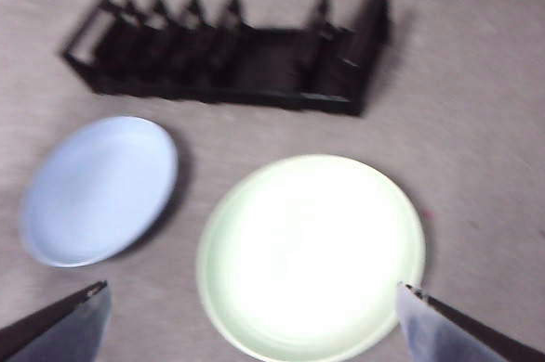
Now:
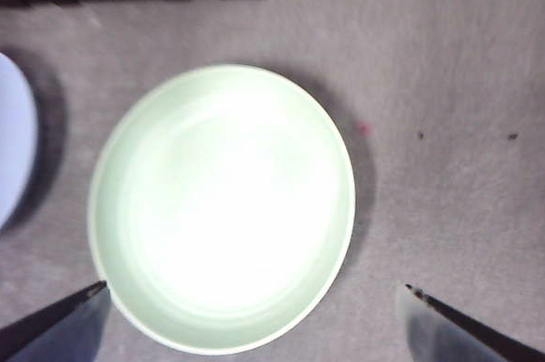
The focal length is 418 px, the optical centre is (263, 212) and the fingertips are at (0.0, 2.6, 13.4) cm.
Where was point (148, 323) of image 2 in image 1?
[231, 333]
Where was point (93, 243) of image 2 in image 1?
[200, 268]
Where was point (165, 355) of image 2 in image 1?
out of view
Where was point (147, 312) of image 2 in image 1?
[231, 326]
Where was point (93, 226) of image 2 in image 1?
[202, 256]
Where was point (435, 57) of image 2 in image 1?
[488, 173]
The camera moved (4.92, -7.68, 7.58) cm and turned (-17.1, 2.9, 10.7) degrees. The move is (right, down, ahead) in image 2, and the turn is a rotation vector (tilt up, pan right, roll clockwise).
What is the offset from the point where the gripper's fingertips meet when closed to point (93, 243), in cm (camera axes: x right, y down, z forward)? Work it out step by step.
In image 1: (200, 268)
Lens distortion: small
Without the rotation = (200, 268) rotated by (17.1, -2.9, -10.7) degrees = (178, 156)
Parallax in y = 156 − 243 = -87 px
Pixels from centre = 156 − 212 = -56 px
Depth = (focal length × move down − pixels from centre × move ahead) ÷ parallax = (418 × (-7.68) − (-56) × 7.58) ÷ (-87) = (-3210.24 − (-424.48)) ÷ (-87) = -2785.76 ÷ (-87) = 32.0 cm
Right of the camera ≈ -12.9 cm
Down from the camera ≈ 2.4 cm
Offset = (right, down, depth) − fingertips = (-12.9, 2.4, 32.0) − (0.0, 2.6, 13.4) = (-12.9, -0.2, 18.6) cm
Between the fingers? no
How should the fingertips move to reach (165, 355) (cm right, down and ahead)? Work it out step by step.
In image 1: out of view, so can't triangulate
Depth by eye ≈ 31.7 cm
Right of the camera = (x − centre x) × depth ÷ focal length = (165 − 263) × 31.7 ÷ 418 = -7.4 cm
Down from the camera = (y − centre y) × depth ÷ focal length = (355 − 212) × 31.7 ÷ 418 = 10.8 cm
Offset = (right, down, depth) − fingertips = (-7.4, 10.8, 31.7) − (0.0, 2.6, 13.4) = (-7.4, 8.2, 18.3) cm
Between the fingers? no
